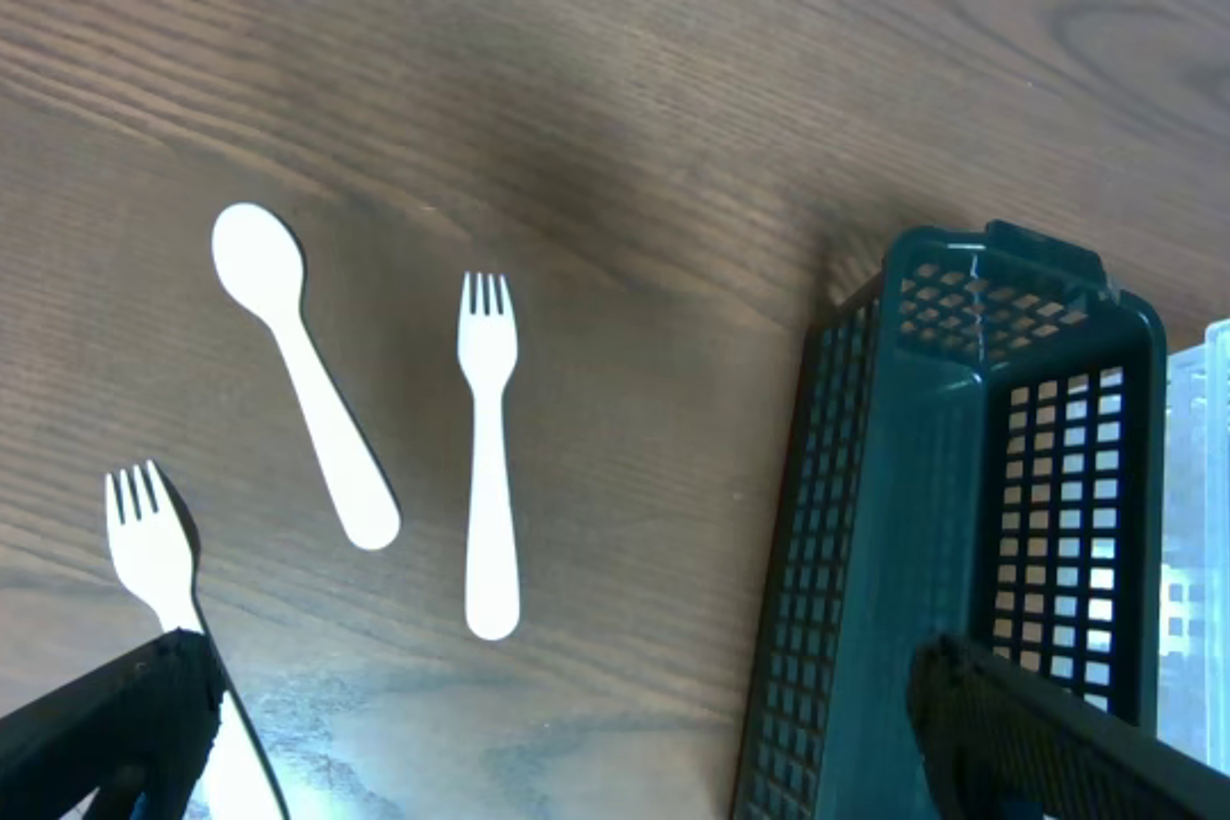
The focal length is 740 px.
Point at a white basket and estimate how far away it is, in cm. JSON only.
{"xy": [1222, 675], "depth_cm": 30.1}
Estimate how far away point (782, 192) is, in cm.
37.7
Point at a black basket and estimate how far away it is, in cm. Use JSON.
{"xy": [969, 511], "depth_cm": 36.0}
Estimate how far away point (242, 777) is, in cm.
28.1
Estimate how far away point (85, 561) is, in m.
0.28
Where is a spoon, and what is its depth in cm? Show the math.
Pixel: (256, 249)
Edges: (235, 203), (373, 548)
Size in the image = √((373 − 235)² + (548 − 203)²) = 372 px
True size ≈ 16.1 cm
Depth = focal length × true size ÷ size in the image = 740 × 16.1 ÷ 372 = 32.0 cm
